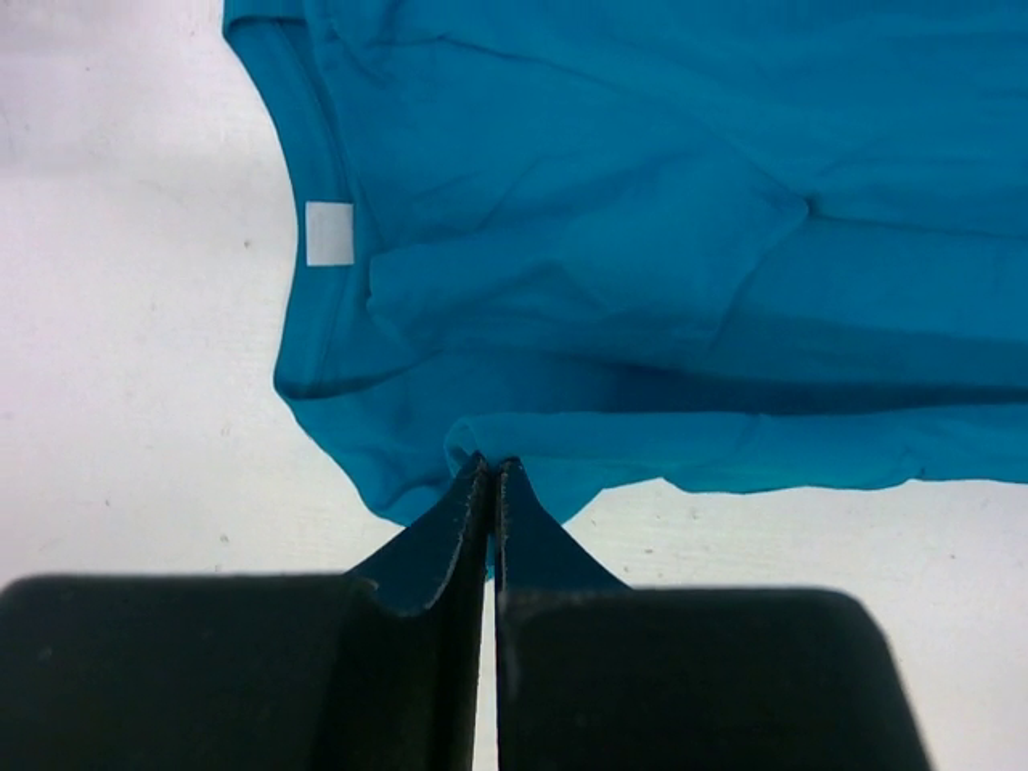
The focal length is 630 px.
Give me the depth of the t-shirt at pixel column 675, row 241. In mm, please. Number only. 254
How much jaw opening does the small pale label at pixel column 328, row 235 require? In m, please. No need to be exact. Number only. 0.02
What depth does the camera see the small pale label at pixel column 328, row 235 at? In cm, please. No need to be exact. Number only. 26
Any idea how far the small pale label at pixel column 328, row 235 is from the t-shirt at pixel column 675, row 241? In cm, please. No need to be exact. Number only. 14
